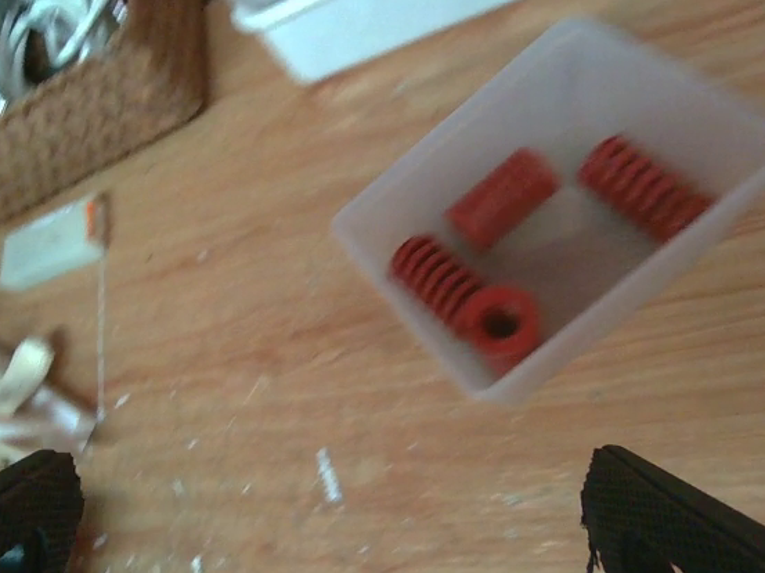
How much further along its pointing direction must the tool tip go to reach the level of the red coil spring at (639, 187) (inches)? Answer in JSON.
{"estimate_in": 6.5}
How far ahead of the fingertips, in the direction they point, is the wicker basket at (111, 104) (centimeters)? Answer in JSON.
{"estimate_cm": 33.0}
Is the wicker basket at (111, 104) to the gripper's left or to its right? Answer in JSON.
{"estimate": "left"}
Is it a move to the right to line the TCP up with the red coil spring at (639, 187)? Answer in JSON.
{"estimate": true}
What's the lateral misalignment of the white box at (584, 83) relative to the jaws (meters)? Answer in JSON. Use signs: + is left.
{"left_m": -0.120}
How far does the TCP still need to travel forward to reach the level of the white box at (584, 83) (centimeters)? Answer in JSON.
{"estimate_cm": 20.6}
